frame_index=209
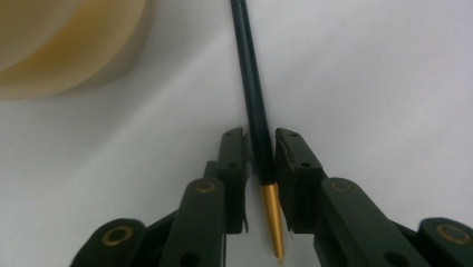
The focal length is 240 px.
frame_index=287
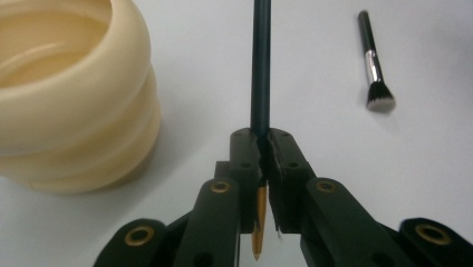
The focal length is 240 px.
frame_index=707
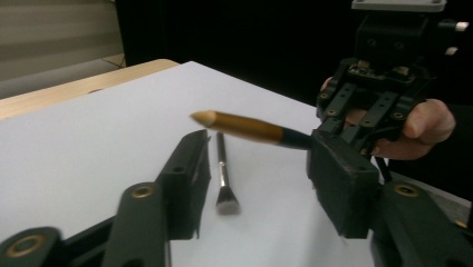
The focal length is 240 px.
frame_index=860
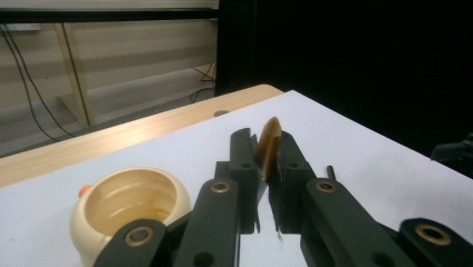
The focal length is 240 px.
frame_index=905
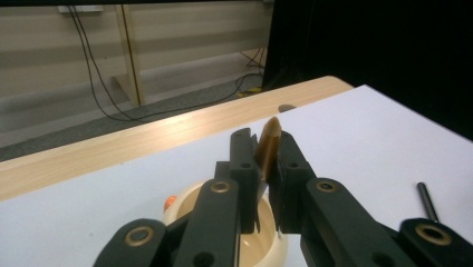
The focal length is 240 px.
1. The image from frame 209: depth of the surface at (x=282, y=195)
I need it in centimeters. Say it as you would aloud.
Eight centimetres
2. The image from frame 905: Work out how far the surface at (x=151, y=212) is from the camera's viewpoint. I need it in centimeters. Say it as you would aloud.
Twenty-nine centimetres
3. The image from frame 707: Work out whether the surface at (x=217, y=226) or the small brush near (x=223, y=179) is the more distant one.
The small brush near (x=223, y=179)
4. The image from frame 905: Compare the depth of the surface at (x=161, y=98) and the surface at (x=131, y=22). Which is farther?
The surface at (x=161, y=98)
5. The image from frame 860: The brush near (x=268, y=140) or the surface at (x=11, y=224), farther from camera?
The surface at (x=11, y=224)
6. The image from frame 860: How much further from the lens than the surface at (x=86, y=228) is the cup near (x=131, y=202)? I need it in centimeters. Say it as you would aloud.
Seven centimetres
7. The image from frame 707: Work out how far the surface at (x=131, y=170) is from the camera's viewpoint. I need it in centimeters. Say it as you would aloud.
Thirty centimetres
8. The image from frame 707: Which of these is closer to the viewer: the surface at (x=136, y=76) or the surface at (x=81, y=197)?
The surface at (x=81, y=197)
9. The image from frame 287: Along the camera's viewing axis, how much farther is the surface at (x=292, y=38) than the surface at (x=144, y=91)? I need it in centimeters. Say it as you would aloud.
Fourteen centimetres
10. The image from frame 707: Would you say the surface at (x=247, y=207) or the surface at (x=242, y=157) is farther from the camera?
The surface at (x=242, y=157)
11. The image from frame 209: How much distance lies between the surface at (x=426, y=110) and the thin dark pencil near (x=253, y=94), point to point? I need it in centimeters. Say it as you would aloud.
Eight centimetres
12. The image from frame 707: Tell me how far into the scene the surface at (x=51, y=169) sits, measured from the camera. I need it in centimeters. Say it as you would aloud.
Twenty-eight centimetres
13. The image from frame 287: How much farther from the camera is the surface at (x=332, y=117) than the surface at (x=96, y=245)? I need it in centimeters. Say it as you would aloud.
Eight centimetres
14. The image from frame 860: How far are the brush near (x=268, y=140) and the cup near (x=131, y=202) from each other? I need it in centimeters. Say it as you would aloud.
Twenty-three centimetres
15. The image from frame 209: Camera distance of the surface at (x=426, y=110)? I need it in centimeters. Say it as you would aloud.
Eleven centimetres
